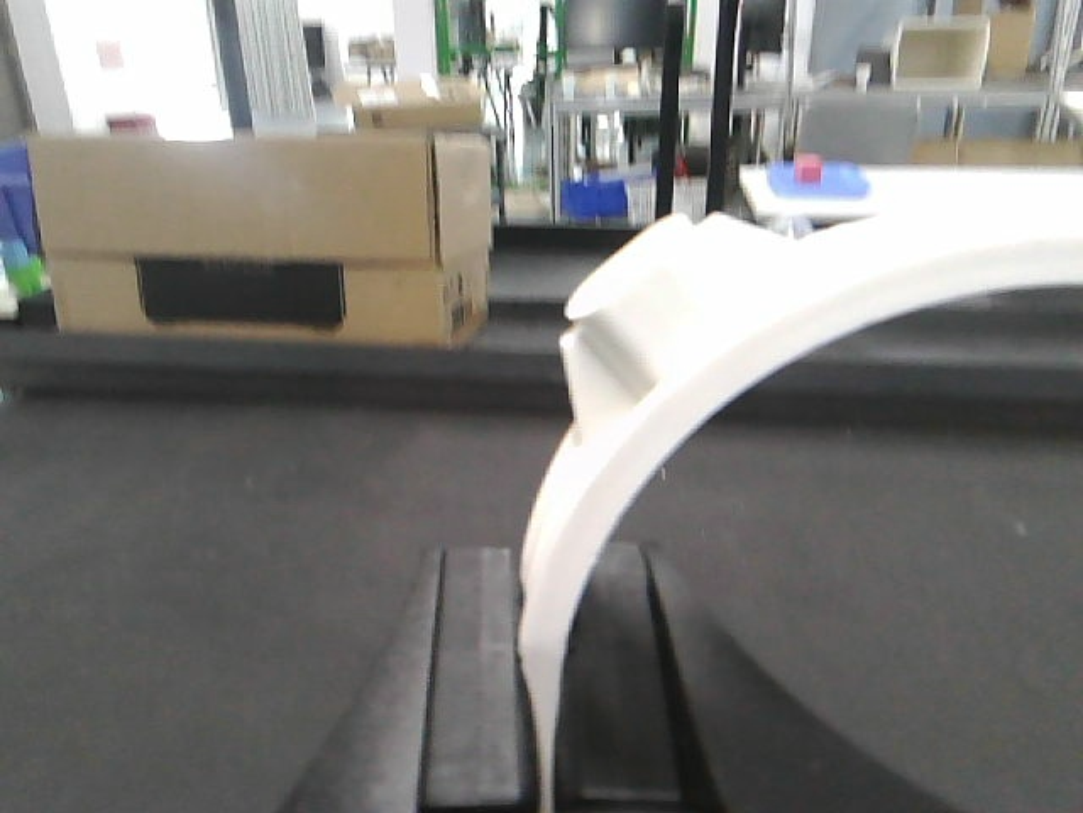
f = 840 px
If you guide a person facing the camera toward the cardboard box seen at (347, 237) by clock directions, with 12 straight ahead, is it closer to 3 o'clock or 9 o'clock?
=> 3 o'clock
The cardboard box seen at (347, 237) would fall on which page of a book spread, left or right, if the image is printed as-is?
=> Left
